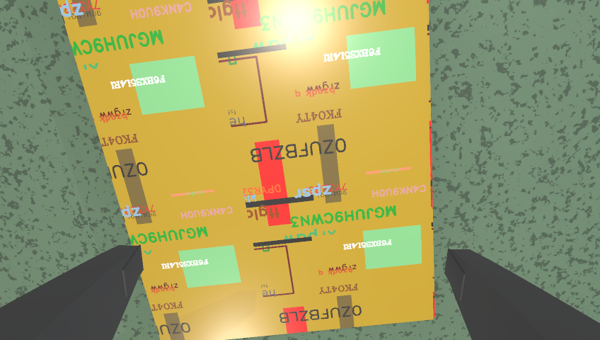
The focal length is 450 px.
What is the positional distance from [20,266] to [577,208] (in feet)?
0.85

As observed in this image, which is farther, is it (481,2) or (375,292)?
(375,292)

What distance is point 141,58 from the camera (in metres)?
0.17

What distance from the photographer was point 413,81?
0.17 metres

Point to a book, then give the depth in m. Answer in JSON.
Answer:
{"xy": [267, 157], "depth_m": 0.180}

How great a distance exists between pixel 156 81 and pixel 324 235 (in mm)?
93

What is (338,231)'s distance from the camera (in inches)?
7.57

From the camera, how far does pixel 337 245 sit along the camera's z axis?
0.20m

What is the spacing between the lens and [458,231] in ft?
0.67

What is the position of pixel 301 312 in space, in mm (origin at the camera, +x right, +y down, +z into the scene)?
(1, 66, 208)

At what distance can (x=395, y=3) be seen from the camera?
6.25 inches

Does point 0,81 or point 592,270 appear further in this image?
point 592,270

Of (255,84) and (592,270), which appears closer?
(255,84)

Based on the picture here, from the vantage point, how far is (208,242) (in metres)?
0.20

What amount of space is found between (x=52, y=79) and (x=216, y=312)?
123 mm

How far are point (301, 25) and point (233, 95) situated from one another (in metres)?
0.04

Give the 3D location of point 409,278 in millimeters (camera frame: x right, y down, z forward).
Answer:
(49, 49, 201)

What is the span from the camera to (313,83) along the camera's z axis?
16.9cm
